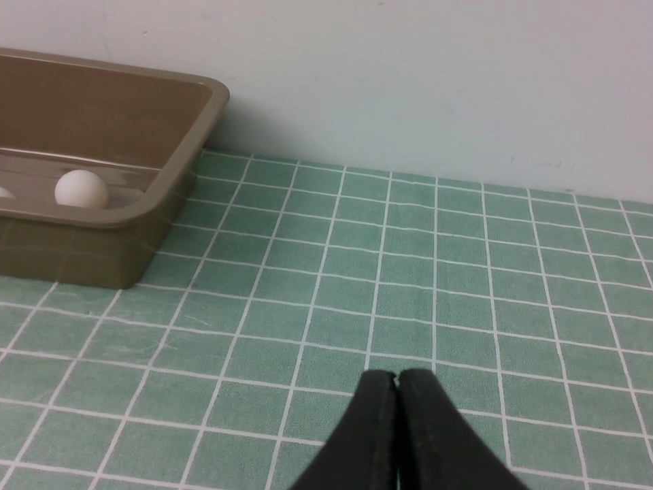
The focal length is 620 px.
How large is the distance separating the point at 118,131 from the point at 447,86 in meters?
0.317

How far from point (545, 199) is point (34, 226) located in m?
0.468

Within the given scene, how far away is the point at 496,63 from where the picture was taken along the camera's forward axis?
0.569 meters

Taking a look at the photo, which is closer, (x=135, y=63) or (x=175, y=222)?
(x=175, y=222)

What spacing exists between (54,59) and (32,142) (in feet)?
0.292

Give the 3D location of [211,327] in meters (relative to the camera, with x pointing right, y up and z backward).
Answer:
(-0.084, -0.061, -0.464)

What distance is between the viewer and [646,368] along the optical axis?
0.451 meters

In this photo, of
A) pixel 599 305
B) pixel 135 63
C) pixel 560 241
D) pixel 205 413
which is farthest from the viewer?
pixel 135 63

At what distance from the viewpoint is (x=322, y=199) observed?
60.5 cm

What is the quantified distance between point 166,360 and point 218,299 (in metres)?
0.070

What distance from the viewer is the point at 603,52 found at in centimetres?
54.9

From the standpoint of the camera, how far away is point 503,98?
58.9 centimetres

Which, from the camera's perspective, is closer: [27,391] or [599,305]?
[27,391]

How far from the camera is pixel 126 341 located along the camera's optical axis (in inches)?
17.69

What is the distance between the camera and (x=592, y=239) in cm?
57.9

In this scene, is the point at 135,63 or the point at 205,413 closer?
the point at 205,413

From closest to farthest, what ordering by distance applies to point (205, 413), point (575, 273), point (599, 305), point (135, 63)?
point (205, 413), point (599, 305), point (575, 273), point (135, 63)

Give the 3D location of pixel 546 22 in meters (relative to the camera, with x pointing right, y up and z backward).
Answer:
(0.195, 0.198, -0.540)

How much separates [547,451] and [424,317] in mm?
137

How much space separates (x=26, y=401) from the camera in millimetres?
406

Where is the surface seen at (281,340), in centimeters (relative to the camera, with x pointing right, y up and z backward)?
(-3.3, -7.0, -45.6)

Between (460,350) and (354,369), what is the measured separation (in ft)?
0.273

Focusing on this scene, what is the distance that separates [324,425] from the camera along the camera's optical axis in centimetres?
40.0
